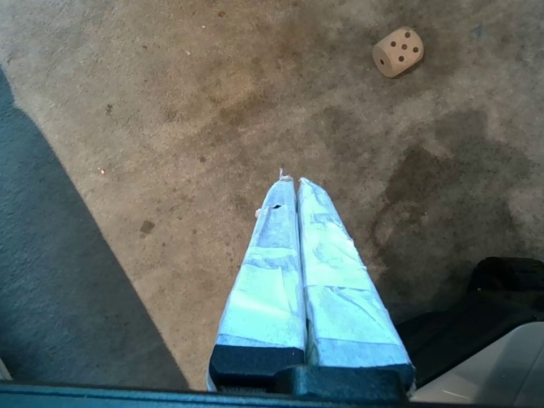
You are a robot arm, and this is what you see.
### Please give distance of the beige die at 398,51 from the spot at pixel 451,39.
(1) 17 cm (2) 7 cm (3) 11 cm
(3)

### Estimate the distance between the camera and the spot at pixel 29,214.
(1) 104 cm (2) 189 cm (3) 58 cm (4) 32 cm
(3)

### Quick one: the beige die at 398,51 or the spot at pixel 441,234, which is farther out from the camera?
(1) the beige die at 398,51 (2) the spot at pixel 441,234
(2)

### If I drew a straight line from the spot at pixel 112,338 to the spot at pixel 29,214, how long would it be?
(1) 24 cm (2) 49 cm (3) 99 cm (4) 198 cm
(1)

